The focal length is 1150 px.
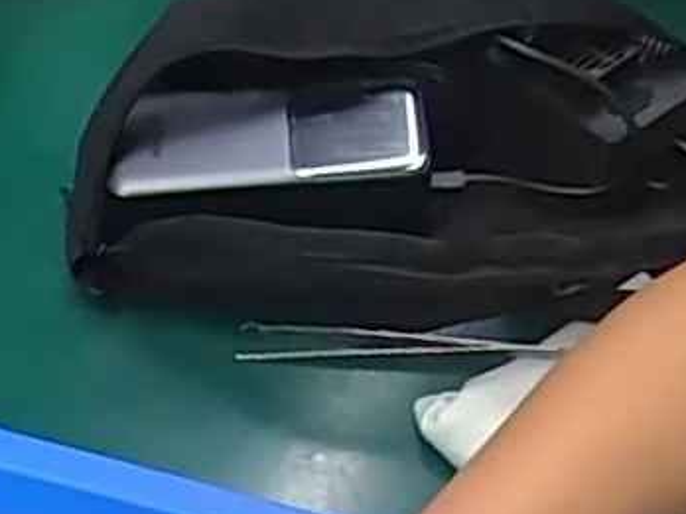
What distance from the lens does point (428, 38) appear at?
47.3cm

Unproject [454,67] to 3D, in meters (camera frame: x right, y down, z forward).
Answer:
(0.048, -0.081, 0.495)

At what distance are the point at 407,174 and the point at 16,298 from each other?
17.3 centimetres

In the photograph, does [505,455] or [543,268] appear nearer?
[505,455]

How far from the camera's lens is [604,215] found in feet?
1.609

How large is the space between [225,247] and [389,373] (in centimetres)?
8.6

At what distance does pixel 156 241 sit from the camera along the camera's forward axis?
445 millimetres

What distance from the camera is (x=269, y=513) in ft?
1.295

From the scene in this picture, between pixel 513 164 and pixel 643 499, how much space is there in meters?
0.170

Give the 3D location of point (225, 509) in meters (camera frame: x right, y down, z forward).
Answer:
(-0.040, 0.087, 0.395)

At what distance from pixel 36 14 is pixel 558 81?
275 millimetres

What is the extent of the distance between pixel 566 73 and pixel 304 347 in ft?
0.512

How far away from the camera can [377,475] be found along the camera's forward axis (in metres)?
0.445

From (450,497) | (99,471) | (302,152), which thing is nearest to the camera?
(450,497)

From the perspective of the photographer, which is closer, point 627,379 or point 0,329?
point 627,379

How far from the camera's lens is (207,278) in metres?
0.458

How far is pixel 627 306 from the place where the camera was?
0.409 metres

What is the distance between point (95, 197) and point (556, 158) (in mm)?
189

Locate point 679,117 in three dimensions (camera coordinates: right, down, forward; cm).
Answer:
(14.6, -6.1, 50.0)

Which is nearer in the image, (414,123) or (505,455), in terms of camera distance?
(505,455)

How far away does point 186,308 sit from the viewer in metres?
0.476

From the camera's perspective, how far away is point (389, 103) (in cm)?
47.5

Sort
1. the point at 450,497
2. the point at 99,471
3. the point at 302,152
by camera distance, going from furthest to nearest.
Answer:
1. the point at 302,152
2. the point at 99,471
3. the point at 450,497
